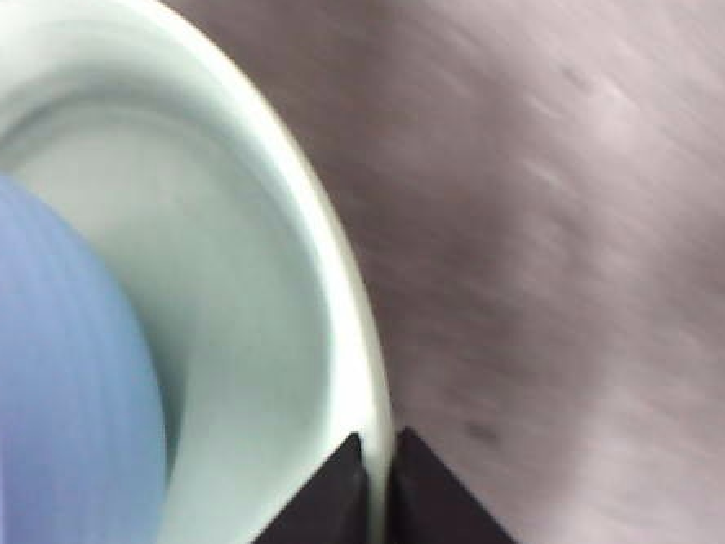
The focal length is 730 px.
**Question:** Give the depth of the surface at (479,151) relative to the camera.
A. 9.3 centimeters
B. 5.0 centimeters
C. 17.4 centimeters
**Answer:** C. 17.4 centimeters

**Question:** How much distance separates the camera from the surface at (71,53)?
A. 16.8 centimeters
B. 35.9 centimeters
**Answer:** A. 16.8 centimeters

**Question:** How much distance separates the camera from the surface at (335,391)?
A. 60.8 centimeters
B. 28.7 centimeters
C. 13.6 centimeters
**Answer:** C. 13.6 centimeters

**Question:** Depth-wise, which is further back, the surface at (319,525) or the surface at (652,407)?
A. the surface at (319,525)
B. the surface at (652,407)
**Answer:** B. the surface at (652,407)

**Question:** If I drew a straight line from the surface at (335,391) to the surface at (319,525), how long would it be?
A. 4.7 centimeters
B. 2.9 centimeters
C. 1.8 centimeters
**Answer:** A. 4.7 centimeters

